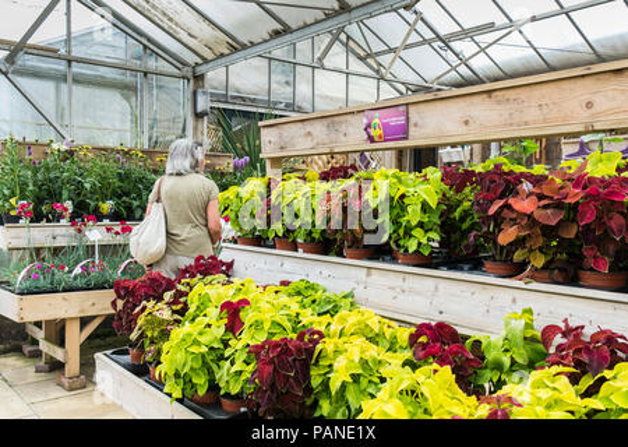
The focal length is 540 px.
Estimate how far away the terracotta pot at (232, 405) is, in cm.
138.8
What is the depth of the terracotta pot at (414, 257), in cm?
172.5
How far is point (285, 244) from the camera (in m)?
2.182
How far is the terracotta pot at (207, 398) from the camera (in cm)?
145.5
